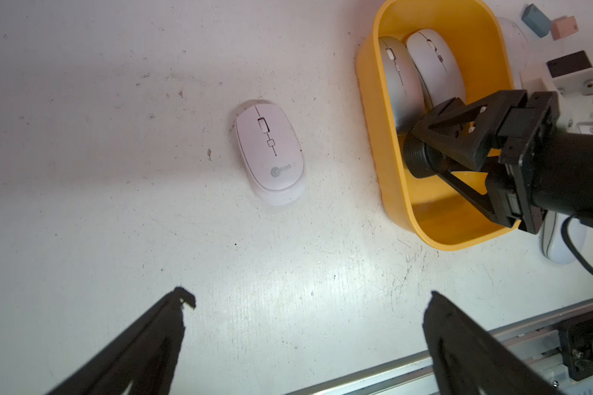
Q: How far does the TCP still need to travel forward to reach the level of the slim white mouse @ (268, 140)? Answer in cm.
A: 16.7
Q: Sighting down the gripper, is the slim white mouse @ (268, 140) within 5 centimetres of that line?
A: Yes.
